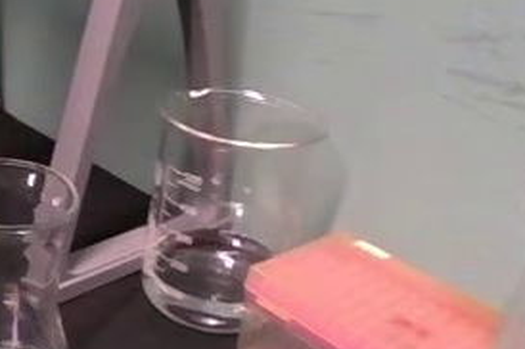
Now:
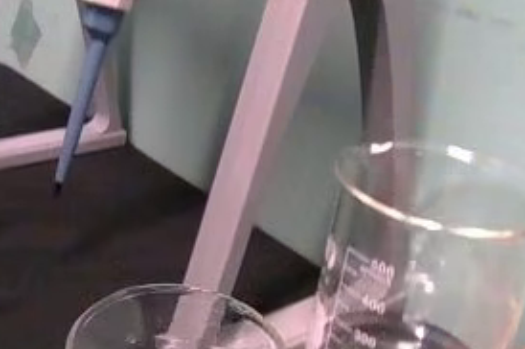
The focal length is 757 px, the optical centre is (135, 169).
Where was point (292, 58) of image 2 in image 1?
[120, 15]
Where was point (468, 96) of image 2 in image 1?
[269, 52]
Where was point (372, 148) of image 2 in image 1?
[191, 93]
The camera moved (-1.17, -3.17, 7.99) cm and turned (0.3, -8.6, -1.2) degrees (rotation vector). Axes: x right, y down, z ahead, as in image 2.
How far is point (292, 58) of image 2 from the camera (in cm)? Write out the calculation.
Same point in image 1: (120, 15)
Lens distortion: small
With the camera's turn undone = (120, 15) rotated by (-0.3, 8.6, 1.2) degrees = (237, 19)
Parallax in x = 237 - 292 = -55 px
Pixels from centre = 237 - 135 = 102 px
Depth = (focal length * move right - pixels from centre * move ahead) / parallax = (757 * (-1.17) - 102 * 7.99) / (-55) = (-885.69 - 814.98) / (-55) = -1700.67 / (-55) = 30.9 cm
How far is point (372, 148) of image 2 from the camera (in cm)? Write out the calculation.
Same point in image 1: (191, 93)
Lens distortion: small
With the camera's turn undone = (191, 93) rotated by (-0.3, 8.6, 1.2) degrees = (309, 98)
Parallax in x = 309 - 372 = -63 px
Pixels from centre = 309 - 135 = 174 px
Depth = (focal length * move right - pixels from centre * move ahead) / parallax = (757 * (-1.17) - 174 * 7.99) / (-63) = (-885.69 - 1390.26) / (-63) = -2275.95 / (-63) = 36.1 cm
